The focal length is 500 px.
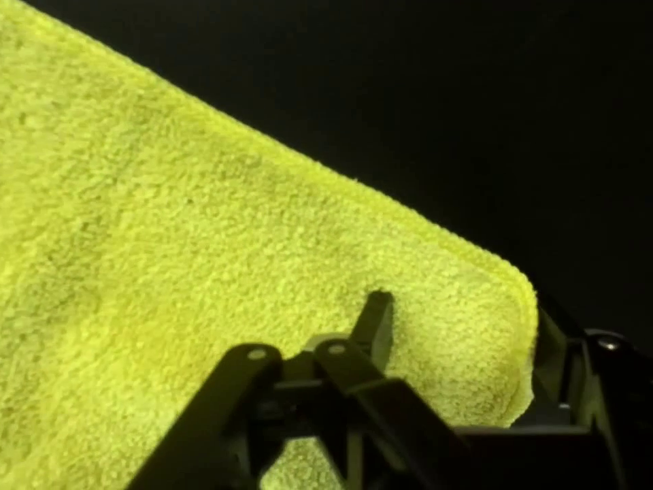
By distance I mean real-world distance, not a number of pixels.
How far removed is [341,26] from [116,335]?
0.357ft

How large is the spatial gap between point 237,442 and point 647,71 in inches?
6.07

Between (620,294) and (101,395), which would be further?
(620,294)

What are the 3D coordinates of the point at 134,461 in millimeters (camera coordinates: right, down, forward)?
(-54, 61, 144)

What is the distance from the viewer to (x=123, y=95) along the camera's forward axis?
0.459ft

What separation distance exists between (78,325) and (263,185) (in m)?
0.065

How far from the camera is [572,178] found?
15.5cm

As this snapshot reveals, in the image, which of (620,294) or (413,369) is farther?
(620,294)

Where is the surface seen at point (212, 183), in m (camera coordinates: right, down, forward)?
(-0.031, -0.017, 0.141)

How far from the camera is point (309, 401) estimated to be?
0.115 meters

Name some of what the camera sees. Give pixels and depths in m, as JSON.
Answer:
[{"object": "towel", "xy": [198, 224], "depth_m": 0.142}]

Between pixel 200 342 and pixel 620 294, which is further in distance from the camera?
pixel 620 294

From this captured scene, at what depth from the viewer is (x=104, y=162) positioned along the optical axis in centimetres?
14.2

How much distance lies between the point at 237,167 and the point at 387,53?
0.055 m

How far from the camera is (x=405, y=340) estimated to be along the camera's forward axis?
140 millimetres

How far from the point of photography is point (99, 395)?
145 millimetres

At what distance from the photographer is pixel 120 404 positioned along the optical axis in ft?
0.472

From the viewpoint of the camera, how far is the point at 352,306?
0.141m
